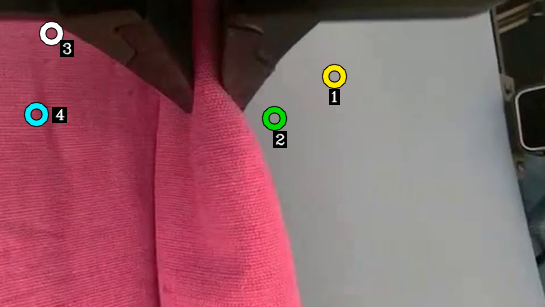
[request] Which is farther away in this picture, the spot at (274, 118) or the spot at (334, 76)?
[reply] the spot at (334, 76)
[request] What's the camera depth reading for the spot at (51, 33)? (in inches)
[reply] 4.2 inches
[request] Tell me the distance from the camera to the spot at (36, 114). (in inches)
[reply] 3.9 inches
